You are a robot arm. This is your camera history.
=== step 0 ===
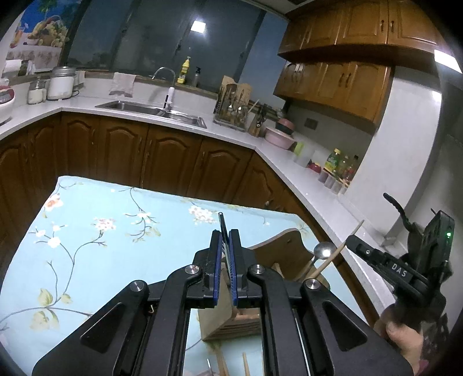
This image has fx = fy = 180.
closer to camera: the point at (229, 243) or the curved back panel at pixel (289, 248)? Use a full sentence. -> From the camera's viewpoint, the closer of the point at (229, 243) and the curved back panel at pixel (289, 248) is the point at (229, 243).
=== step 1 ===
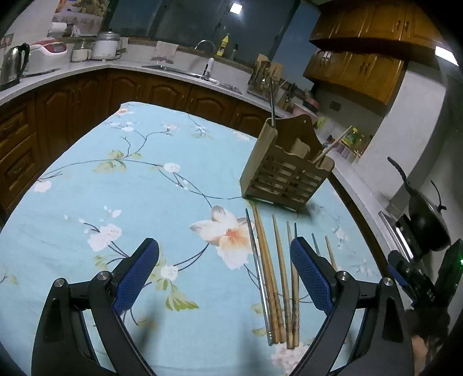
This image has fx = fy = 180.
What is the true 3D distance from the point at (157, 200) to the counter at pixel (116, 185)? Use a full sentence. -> The distance separating the point at (157, 200) and the counter at pixel (116, 185) is roughly 70 millimeters.
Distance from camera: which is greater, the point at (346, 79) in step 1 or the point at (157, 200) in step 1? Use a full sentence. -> Of the point at (346, 79) in step 1 and the point at (157, 200) in step 1, the one farther from the camera is the point at (346, 79) in step 1.
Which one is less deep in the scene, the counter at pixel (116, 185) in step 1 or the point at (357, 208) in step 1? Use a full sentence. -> Between the point at (357, 208) in step 1 and the counter at pixel (116, 185) in step 1, the nearer to the camera turns out to be the counter at pixel (116, 185) in step 1.
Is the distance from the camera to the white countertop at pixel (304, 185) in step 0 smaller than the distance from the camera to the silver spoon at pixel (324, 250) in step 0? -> No.
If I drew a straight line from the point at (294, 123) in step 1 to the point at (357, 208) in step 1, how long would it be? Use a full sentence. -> The estimated distance from the point at (357, 208) in step 1 to the point at (294, 123) in step 1 is 431 millimeters.
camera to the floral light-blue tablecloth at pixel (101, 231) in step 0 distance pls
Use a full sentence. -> Seen from the camera, the floral light-blue tablecloth at pixel (101, 231) in step 0 lies at a depth of 288 millimeters.
